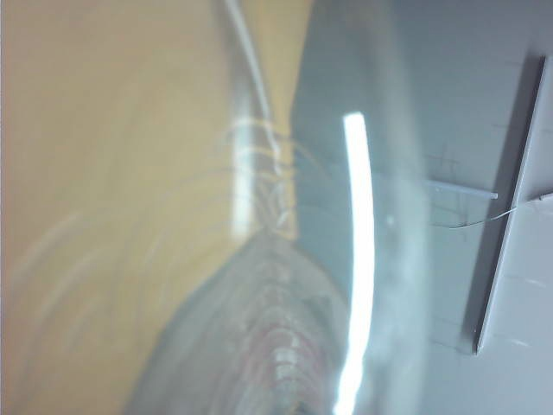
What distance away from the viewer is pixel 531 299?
125.5cm

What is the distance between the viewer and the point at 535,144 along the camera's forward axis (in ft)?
4.531

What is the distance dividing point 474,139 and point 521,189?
0.785ft

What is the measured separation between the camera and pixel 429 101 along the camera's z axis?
59.68 inches

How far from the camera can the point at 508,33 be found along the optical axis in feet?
4.878

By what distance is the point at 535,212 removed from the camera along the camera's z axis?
130.1cm

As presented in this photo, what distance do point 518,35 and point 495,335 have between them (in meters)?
1.091

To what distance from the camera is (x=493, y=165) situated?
1422 mm

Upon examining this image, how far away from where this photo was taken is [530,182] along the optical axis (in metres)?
1.363

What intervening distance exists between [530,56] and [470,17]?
272 mm

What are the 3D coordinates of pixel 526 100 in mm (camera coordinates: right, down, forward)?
(889, -383, 1430)

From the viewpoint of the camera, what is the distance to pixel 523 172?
4.471 ft

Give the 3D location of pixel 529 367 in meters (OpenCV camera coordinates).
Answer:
(0.771, 0.500, 1.223)

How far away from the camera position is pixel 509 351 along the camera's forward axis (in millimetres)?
1243

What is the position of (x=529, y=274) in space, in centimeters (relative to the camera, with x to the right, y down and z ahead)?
(79.7, 21.9, 127.1)

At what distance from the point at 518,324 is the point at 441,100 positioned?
0.831 meters
